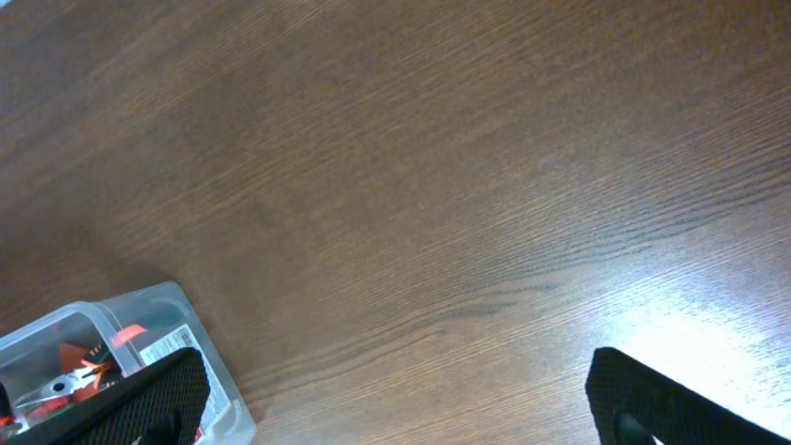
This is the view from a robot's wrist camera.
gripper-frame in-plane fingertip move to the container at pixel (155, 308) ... Left 7.5 inches; down 4.9 inches.
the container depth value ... 12.4 inches.
